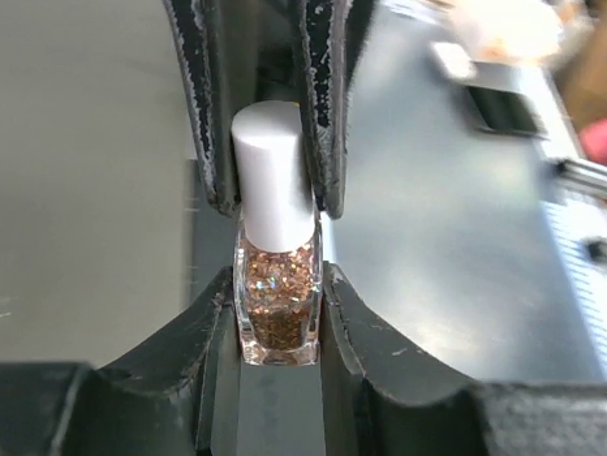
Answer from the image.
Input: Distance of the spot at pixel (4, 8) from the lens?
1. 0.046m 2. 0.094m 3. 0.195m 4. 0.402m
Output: 4
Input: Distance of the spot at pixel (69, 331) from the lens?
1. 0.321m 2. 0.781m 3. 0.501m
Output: 1
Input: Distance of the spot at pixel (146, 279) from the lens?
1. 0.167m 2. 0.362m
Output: 2
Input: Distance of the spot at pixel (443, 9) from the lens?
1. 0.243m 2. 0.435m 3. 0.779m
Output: 3
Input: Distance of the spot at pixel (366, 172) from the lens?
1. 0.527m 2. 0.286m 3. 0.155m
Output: 1
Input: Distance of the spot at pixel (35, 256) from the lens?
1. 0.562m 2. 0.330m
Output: 2
